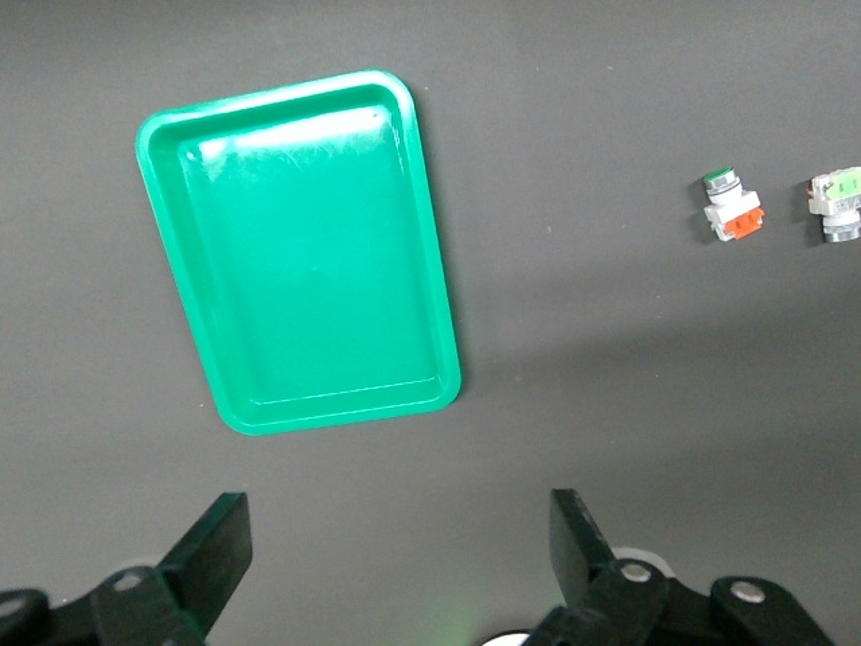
Prompt: State the lateral offset of the green tray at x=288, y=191 with respect to the gripper tips. Give it in cm.
Response: Left: 13.5cm.

Prompt: How far should I advance the hand so its fingertips are level with the green tray in cm?
Response: About 36.8cm.

